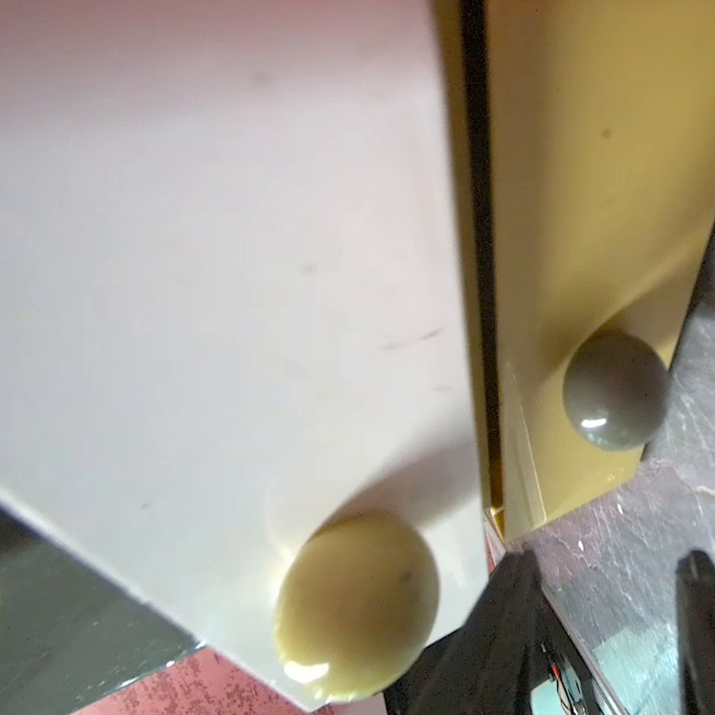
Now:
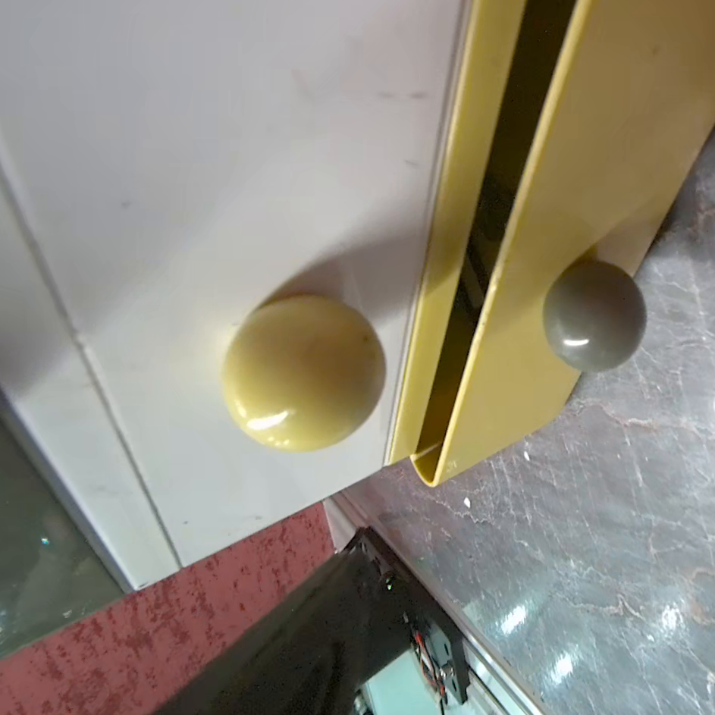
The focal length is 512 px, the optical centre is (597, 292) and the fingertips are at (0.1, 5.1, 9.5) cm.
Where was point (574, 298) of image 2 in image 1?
[590, 377]
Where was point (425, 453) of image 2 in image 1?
[503, 508]
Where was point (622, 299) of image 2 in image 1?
[639, 375]
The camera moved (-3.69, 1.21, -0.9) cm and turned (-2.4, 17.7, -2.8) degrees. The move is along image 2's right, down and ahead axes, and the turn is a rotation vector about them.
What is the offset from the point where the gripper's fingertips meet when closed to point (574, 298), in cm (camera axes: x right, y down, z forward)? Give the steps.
Match in image 1: (590, 377)
Lens distortion: small
Without the rotation = (590, 377) rotated by (2.4, -17.7, 2.8) degrees = (423, 355)
Shift in x = 423 - 574 = -151 px
Pixels from centre = 423 - 597 = -174 px
Depth = (focal length * move right - pixels from centre * move ahead) / shift = (512 * (-3.69) - (-174) * (-0.9)) / (-151) = (-1889.28 - 156.6) / (-151) = -2045.88 / (-151) = 13.5 cm
Right of the camera = (x - centre x) * depth / focal length = (574 - 597) * 13.5 / 512 = -0.6 cm
Down from the camera = (y - centre y) * depth / focal length = (298 - 292) * 13.5 / 512 = 0.2 cm
Offset = (right, down, depth) - fingertips = (-0.6, 0.2, 13.5) - (0.1, 5.1, 9.5) = (-0.7, -4.9, 4.0) cm
Between the fingers? no
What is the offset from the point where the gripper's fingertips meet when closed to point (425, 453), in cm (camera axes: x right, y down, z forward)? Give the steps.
Match in image 1: (503, 508)
Lens distortion: small
Without the rotation = (503, 508) rotated by (2.4, -17.7, 2.8) degrees = (315, 497)
Shift in x = 315 - 425 = -110 px
Pixels from centre = 315 - 597 = -282 px
Depth = (focal length * move right - pixels from centre * move ahead) / shift = (512 * (-3.69) - (-282) * (-0.9)) / (-110) = (-1889.28 - 253.8) / (-110) = -2143.08 / (-110) = 19.5 cm
Right of the camera ≈ -6.5 cm
Down from the camera ≈ 5.7 cm
Offset = (right, down, depth) - fingertips = (-6.5, 5.7, 19.5) - (0.1, 5.1, 9.5) = (-6.6, 0.6, 10.0) cm
Between the fingers? no
